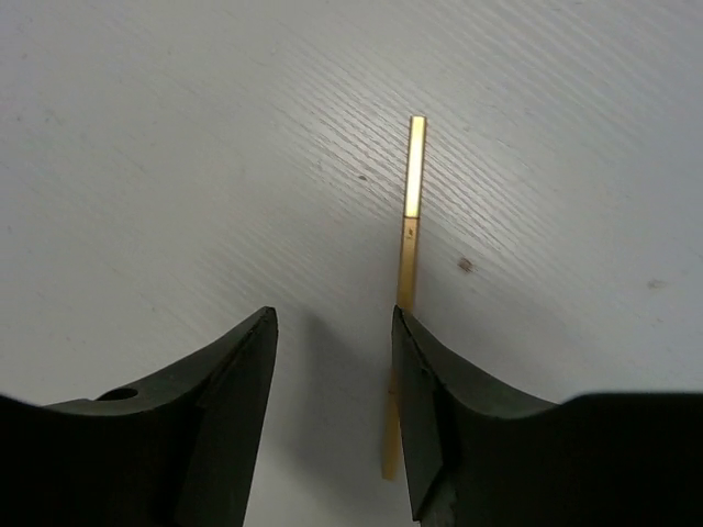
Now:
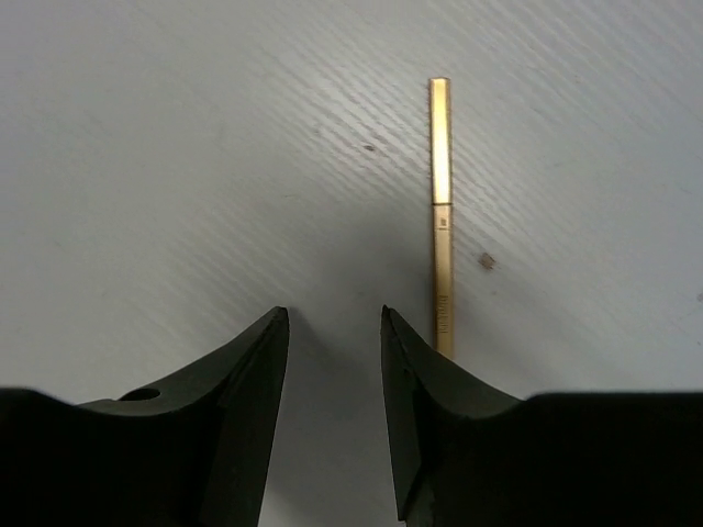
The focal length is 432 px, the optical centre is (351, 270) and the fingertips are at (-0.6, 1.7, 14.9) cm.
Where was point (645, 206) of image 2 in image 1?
[598, 213]
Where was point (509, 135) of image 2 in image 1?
[476, 160]
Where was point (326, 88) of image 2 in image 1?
[325, 132]
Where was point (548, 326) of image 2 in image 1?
[523, 317]
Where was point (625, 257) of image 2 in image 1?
[585, 256]
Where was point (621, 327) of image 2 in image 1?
[586, 316]
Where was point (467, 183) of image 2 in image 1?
[444, 201]
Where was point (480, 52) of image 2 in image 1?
[449, 94]
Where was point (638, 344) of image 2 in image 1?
[602, 329]
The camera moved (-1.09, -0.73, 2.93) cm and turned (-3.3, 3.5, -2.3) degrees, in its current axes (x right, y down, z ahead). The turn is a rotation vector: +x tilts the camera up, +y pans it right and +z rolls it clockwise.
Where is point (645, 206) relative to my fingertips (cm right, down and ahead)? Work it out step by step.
Same point in image 1: (598, 213)
Lens distortion: small
With the camera's turn undone = (598, 213) rotated by (3.3, -3.5, 2.3) degrees = (569, 199)
Shift in x = 569 - 645 = -76 px
Pixels from centre = 569 - 351 = 218 px
Depth = (focal length * move right - pixels from centre * move ahead) / shift = (432 * (-1.09) - 218 * 2.93) / (-76) = (-470.88 - 638.74) / (-76) = -1109.62 / (-76) = 14.6 cm
Right of the camera ≈ 10.1 cm
Down from the camera ≈ -2.2 cm
From the fingertips = (right, down, depth) - fingertips = (10.1, -2.2, 14.6) - (-0.6, 1.7, 14.9) = (10.7, -3.9, -0.3) cm
Between the fingers? no
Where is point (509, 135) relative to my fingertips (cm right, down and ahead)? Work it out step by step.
Same point in image 1: (476, 160)
Lens distortion: small
With the camera's turn undone = (476, 160) rotated by (3.3, -3.5, 2.3) degrees = (454, 140)
Shift in x = 454 - 509 = -55 px
Pixels from centre = 454 - 351 = 103 px
Depth = (focal length * move right - pixels from centre * move ahead) / shift = (432 * (-1.09) - 103 * 2.93) / (-55) = (-470.88 - 301.79) / (-55) = -772.67 / (-55) = 14.0 cm
Right of the camera = (x - centre x) * depth / focal length = (509 - 351) * 14.0 / 432 = 5.1 cm
Down from the camera = (y - centre y) * depth / focal length = (135 - 270) * 14.0 / 432 = -4.4 cm
From the fingertips = (right, down, depth) - fingertips = (5.1, -4.4, 14.0) - (-0.6, 1.7, 14.9) = (5.7, -6.1, -0.9) cm
Between the fingers? no
